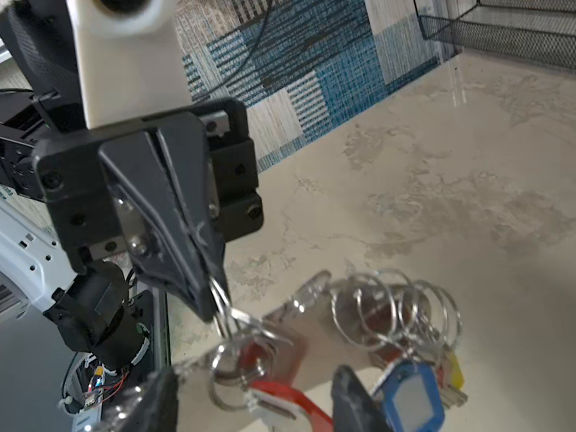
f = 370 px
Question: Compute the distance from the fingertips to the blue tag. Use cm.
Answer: approx. 6.7 cm

